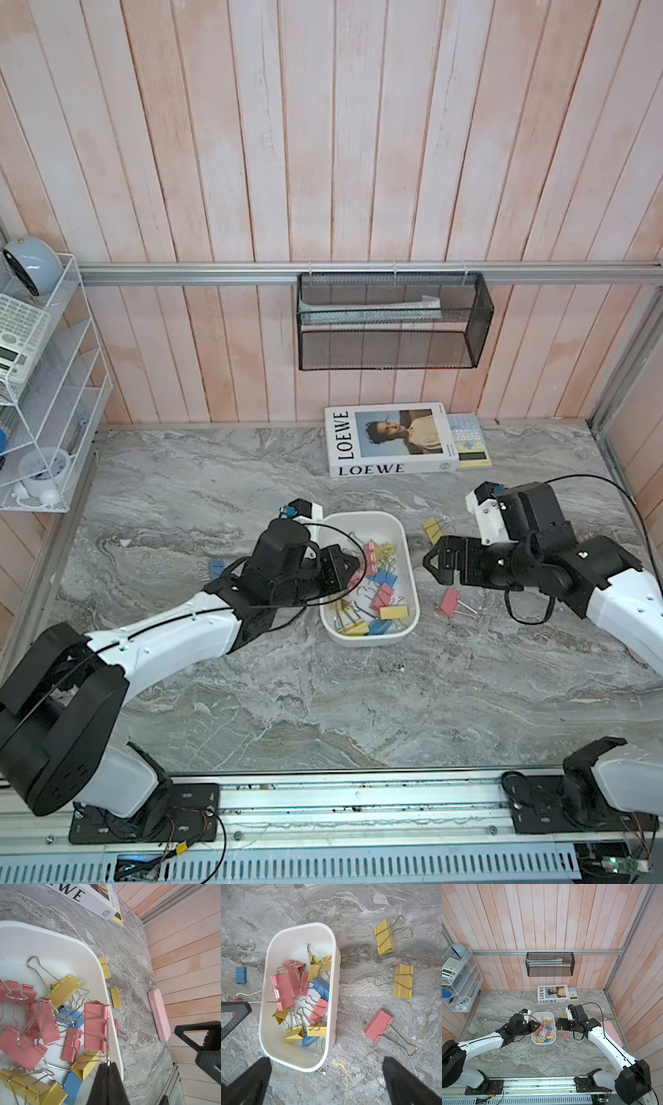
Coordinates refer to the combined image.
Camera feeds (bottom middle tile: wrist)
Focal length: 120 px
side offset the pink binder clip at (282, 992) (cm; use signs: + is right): -7.0
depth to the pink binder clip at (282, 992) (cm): 18.8
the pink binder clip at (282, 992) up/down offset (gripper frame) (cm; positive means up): +0.5
